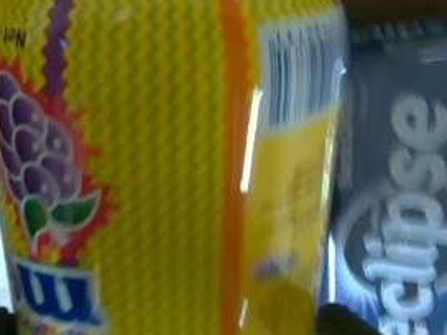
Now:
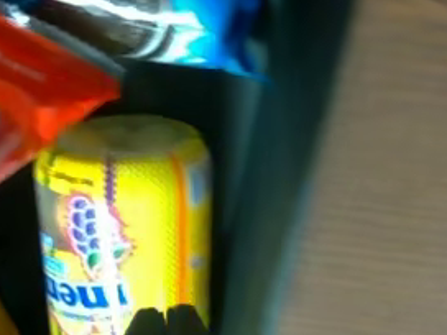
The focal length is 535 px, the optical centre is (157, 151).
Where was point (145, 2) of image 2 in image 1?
out of view
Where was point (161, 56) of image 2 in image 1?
out of view
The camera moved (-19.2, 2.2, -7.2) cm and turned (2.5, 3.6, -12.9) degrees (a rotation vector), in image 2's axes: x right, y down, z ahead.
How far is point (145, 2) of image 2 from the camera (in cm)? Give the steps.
Same point in image 1: out of view, so can't triangulate
Depth: about 14.6 cm
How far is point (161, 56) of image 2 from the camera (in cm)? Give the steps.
Same point in image 1: out of view, so can't triangulate
Depth: about 15.7 cm
